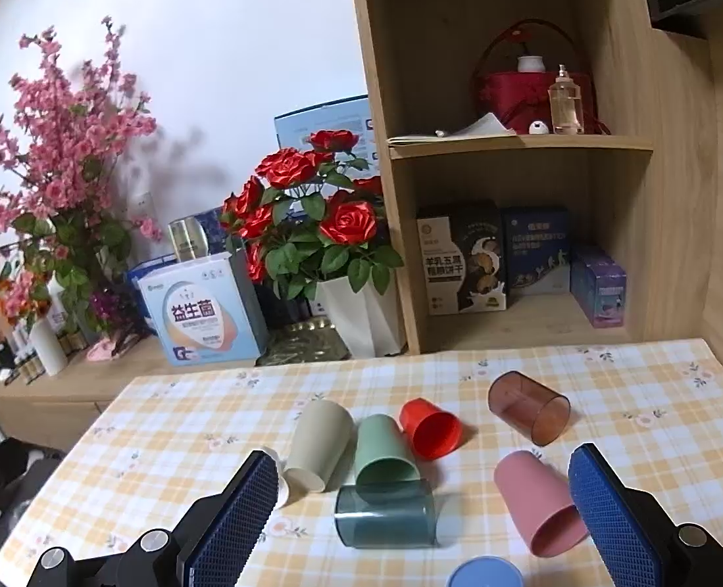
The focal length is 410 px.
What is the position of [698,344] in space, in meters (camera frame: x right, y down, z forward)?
(0.592, 0.069, 0.536)

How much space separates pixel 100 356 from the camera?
1129 mm

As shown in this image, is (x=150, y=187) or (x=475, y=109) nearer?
(x=475, y=109)

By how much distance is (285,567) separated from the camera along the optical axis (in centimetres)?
35.5

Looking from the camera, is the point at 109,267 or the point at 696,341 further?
the point at 109,267

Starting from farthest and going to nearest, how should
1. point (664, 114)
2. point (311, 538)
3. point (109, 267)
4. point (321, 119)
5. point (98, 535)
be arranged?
point (109, 267)
point (321, 119)
point (664, 114)
point (98, 535)
point (311, 538)

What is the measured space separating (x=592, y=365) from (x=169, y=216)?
1.159 m

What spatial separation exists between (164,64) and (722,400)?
1484 millimetres

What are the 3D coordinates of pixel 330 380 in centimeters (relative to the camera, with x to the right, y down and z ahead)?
(-5.5, 14.9, 69.4)

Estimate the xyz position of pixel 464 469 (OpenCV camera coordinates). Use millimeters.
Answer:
(120, 208, 439)

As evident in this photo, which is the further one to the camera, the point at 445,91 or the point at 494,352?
the point at 445,91

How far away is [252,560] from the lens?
1.212ft

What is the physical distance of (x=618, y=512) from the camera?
67 millimetres

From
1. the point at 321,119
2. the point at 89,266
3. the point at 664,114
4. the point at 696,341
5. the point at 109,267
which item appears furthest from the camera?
the point at 109,267

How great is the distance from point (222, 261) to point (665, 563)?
0.847 metres

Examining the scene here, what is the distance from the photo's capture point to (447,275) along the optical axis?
85.2 cm

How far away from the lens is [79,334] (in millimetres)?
1268

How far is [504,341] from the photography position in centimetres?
73.4

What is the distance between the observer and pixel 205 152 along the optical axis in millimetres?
1029

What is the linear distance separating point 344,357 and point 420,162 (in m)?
0.476

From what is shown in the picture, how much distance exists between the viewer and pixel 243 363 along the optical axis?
34.64 inches

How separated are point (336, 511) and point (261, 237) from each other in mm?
413

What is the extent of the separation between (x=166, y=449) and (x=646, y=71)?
38.56 inches
